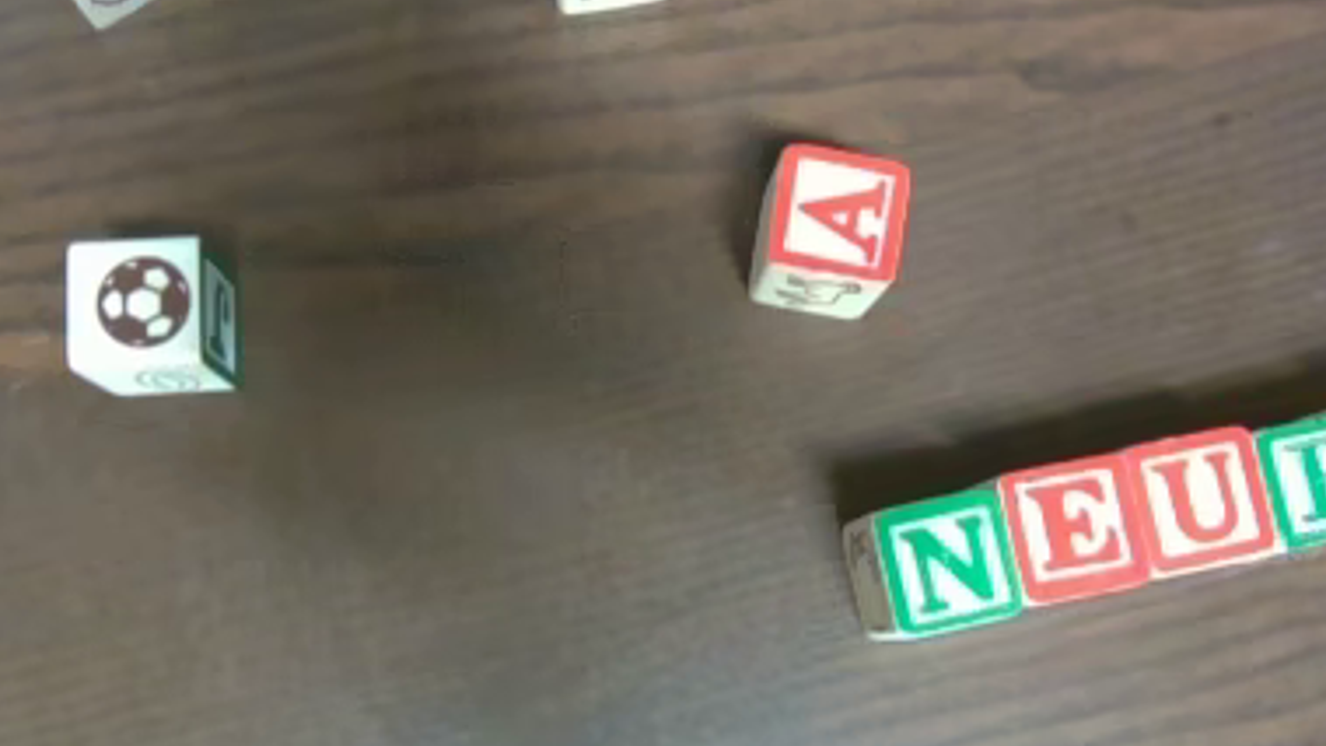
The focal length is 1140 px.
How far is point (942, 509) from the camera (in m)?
0.255
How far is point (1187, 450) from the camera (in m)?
0.258
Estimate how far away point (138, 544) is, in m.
0.281
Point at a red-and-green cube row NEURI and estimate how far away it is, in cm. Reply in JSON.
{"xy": [1082, 530], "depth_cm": 25.6}
